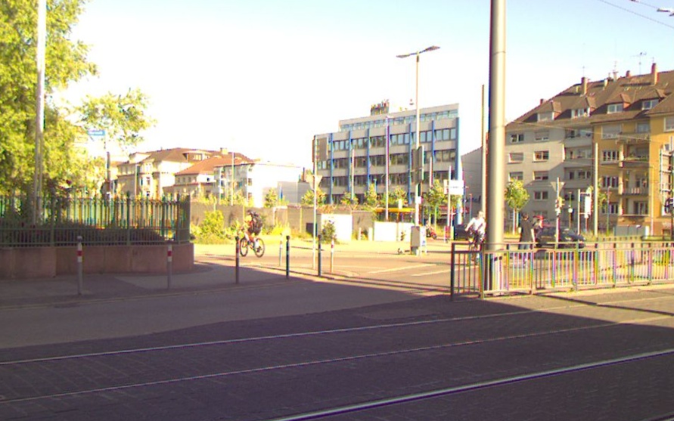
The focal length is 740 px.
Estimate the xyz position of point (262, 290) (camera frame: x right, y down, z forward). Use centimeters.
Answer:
(-143, 146, 1405)

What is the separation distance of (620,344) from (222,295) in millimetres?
7031

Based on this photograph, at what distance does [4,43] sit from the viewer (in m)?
53.3

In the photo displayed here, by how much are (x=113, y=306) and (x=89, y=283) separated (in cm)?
319

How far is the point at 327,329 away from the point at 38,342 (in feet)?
11.0

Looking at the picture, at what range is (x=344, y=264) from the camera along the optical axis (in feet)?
69.2

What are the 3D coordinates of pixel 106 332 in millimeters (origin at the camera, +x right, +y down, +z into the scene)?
(-2669, 1353, 8392)

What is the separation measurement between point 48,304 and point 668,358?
8.65m

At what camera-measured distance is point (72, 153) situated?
190 ft

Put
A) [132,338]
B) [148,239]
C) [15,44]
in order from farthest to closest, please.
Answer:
1. [15,44]
2. [148,239]
3. [132,338]

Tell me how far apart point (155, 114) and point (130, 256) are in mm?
45355

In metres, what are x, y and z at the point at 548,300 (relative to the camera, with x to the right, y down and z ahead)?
(3.46, 1.44, 12.66)

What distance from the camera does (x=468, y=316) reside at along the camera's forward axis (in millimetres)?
10436

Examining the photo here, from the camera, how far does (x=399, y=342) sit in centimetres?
831

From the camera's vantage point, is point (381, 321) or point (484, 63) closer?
point (381, 321)

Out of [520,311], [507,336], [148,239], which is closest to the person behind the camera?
[507,336]

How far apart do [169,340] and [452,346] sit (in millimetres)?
3040

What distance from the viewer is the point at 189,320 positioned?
926 centimetres

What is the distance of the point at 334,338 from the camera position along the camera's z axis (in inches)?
328

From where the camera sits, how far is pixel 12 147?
174 feet

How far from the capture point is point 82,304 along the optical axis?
11.3 metres

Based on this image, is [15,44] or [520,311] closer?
[520,311]

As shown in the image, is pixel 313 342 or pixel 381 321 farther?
pixel 381 321
